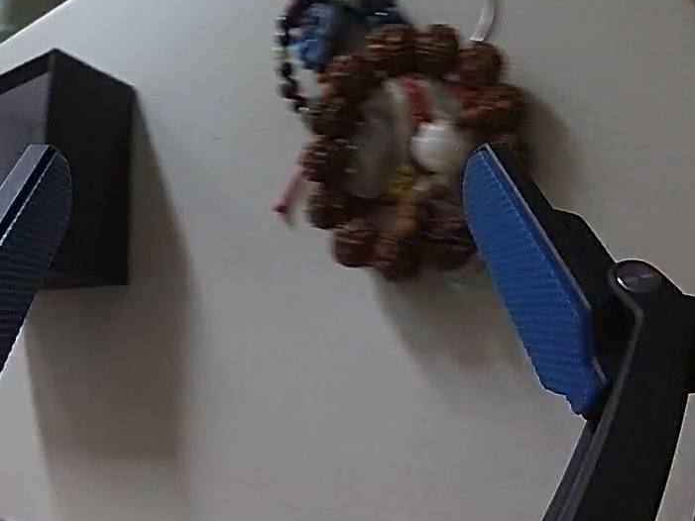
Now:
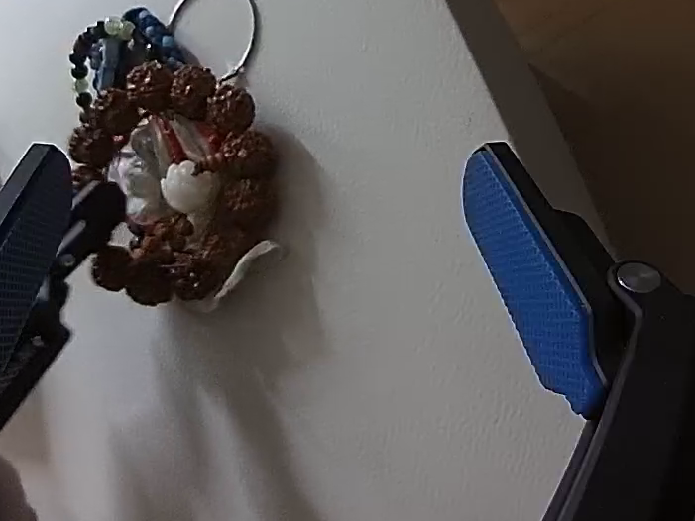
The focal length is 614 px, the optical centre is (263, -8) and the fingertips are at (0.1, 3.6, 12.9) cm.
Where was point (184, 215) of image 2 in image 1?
[433, 175]
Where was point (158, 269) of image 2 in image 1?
[412, 231]
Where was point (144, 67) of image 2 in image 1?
[390, 28]
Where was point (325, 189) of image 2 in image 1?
[577, 154]
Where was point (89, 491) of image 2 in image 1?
[225, 487]
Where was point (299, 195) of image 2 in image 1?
[550, 159]
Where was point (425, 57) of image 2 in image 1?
[677, 41]
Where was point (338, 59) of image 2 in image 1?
[588, 37]
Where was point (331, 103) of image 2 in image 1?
[581, 72]
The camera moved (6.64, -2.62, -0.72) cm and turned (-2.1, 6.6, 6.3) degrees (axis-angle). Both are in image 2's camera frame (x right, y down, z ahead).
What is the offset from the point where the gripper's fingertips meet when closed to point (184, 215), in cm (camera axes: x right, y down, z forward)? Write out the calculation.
Match in image 1: (433, 175)
Lens distortion: too large to triangulate
Depth ≈ 20.6 cm
Right of the camera ≈ -2.8 cm
Down from the camera ≈ 7.9 cm
From the fingertips = (right, down, depth) - fingertips = (-2.8, 7.9, 20.6) - (0.1, 3.6, 12.9) = (-2.9, 4.3, 7.7) cm
If I closed now, would that point be between the fingertips? no
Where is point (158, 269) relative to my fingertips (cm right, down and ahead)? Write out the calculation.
Match in image 1: (412, 231)
Lens distortion: too large to triangulate
Depth ≈ 20.0 cm
Right of the camera ≈ -3.7 cm
Down from the camera ≈ 9.9 cm
From the fingertips = (right, down, depth) - fingertips = (-3.7, 9.9, 20.0) - (0.1, 3.6, 12.9) = (-3.8, 6.3, 7.1) cm
If I closed now, would that point be between the fingertips? no
